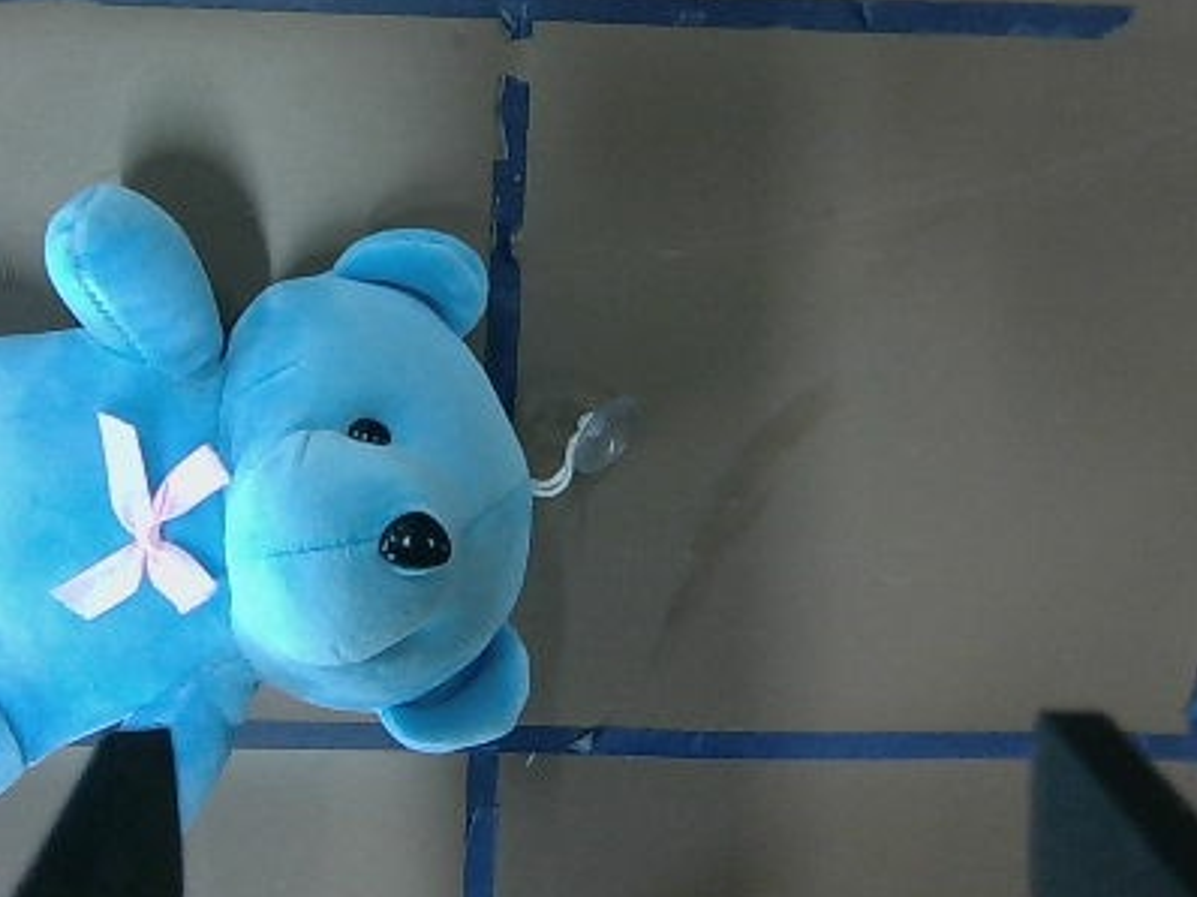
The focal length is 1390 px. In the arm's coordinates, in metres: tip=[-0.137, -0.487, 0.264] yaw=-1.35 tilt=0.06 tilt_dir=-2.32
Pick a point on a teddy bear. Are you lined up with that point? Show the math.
Teddy bear: at (148, 525)
Where the gripper would land: (502, 298)
Error right in the image: about -0.099 m
Error up in the image: about -0.048 m
Image right, in the arm's axes = (cos(yaw), sin(yaw)) = (cos(-1.35), sin(-1.35)) = (0.219, -0.976)
Image up, in the arm's axes = (-sin(yaw), cos(yaw)) = (0.976, 0.219)
Move = error right * image right + error up * image up = -0.099 * (0.219, -0.976) + (-0.048) * (0.976, 0.219) = (-0.069, 0.086) m
Target = tip + move = (-0.137, -0.487) + (-0.069, 0.086) = (-0.206, -0.401) m
Distance to move = sqrt((-0.069)^2 + 0.086^2) = 0.110 m
Lined up (within 0.02 m)? 0.110 >= 0.02, so no
